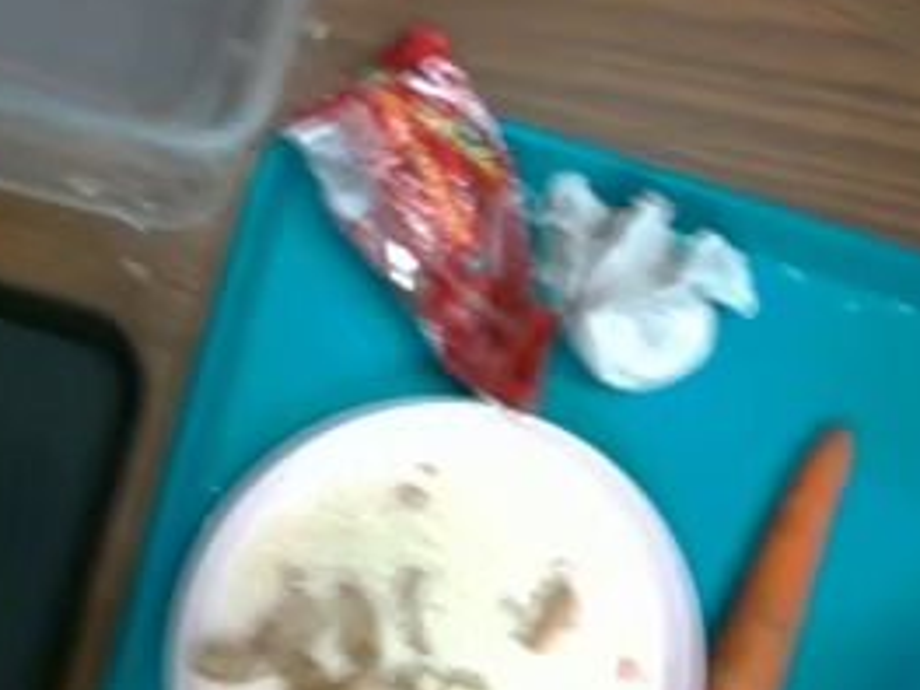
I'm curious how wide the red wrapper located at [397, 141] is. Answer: 56 millimetres
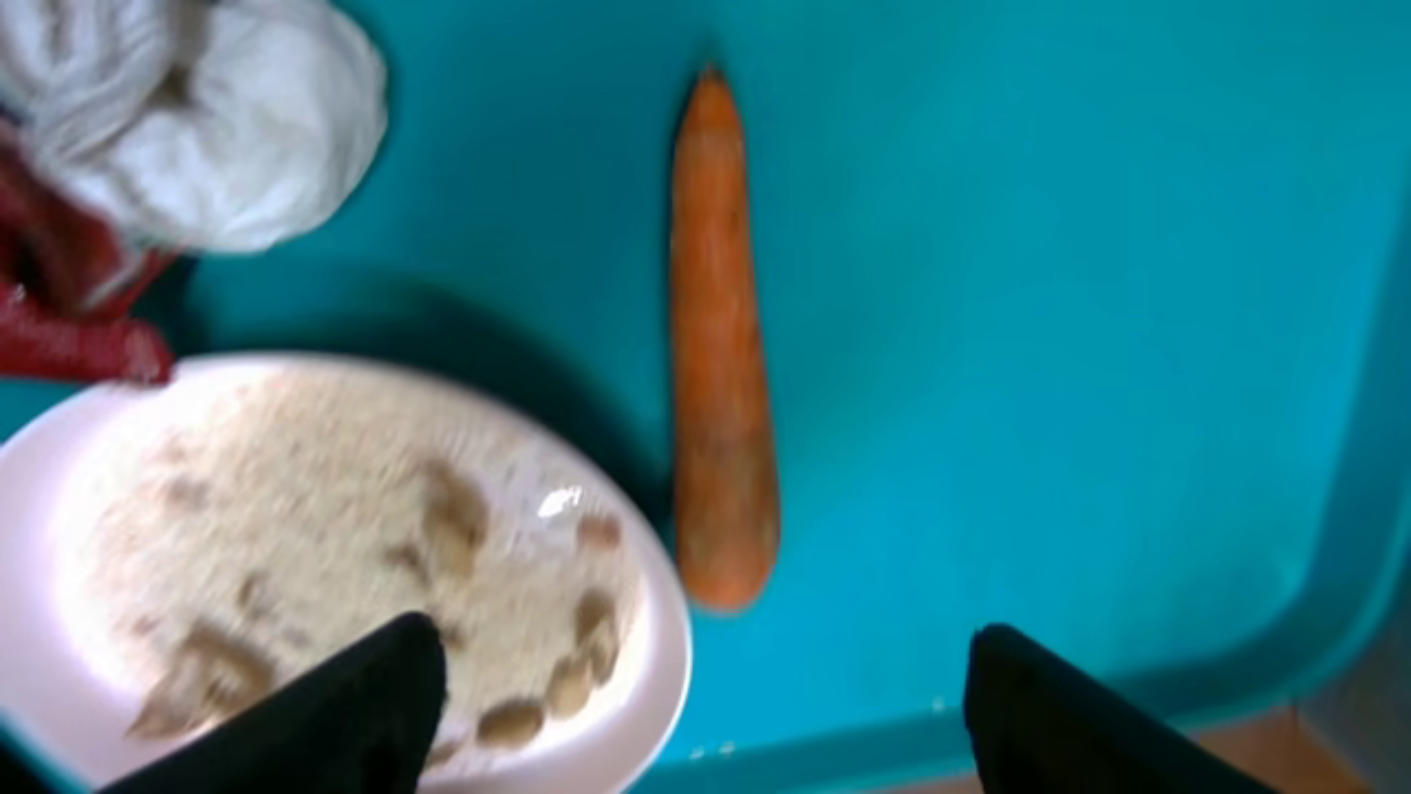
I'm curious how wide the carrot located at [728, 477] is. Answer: 20 millimetres
